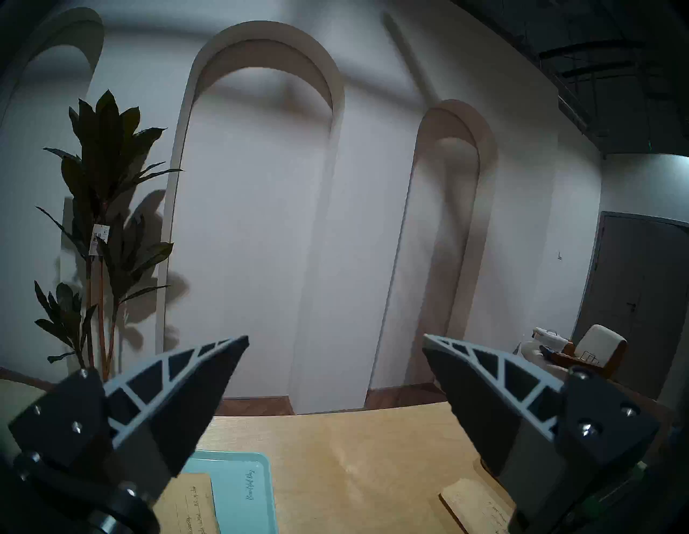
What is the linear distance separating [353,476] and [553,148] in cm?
302.7

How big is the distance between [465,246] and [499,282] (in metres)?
0.419

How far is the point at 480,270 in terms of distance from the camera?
1.966 metres

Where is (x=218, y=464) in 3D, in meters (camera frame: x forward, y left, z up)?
(0.379, 0.201, -0.328)

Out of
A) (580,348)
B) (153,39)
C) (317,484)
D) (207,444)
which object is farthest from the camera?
(580,348)

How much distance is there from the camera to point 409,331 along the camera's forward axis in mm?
2047

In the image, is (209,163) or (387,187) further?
(387,187)

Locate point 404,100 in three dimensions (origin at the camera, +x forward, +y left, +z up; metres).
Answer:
(1.491, -0.388, 0.997)

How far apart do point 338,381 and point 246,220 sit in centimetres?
114.2

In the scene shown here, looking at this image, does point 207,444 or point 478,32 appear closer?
point 207,444

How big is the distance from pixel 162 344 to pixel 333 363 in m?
1.003

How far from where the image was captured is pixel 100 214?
2.973 feet

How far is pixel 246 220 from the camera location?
146.8cm

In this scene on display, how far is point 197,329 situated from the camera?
1.468 m

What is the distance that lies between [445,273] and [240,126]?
1.783 m

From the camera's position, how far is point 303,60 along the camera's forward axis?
1410mm

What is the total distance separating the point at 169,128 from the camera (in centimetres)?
107.8

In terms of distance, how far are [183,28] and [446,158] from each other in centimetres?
184.5

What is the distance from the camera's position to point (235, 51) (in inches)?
49.90

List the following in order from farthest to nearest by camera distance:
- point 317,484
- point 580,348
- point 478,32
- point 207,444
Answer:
point 580,348 > point 478,32 > point 207,444 > point 317,484

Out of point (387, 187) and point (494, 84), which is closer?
point (387, 187)

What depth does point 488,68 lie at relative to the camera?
1.699 m

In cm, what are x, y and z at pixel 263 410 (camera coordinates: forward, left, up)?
(156.4, 47.8, -91.3)
